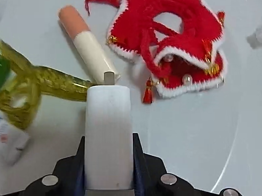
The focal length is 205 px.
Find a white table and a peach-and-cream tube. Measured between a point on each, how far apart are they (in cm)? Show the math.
White table: pixel (191, 143), depth ≈ 13.4 cm
Peach-and-cream tube: pixel (87, 45), depth ≈ 15.3 cm
Offset across the image ≈ 10.4 cm
Depth offset = 15.3 - 13.4 = 1.9 cm
Distance = sqrt(offset across the image^2 + depth offset^2) = sqrt(10.4^2 + 1.9^2) = 10.6 cm
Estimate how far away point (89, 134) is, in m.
0.095
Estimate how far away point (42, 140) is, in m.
0.142
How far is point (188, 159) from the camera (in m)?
0.130
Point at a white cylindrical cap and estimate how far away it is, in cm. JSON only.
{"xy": [107, 138], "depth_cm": 9.3}
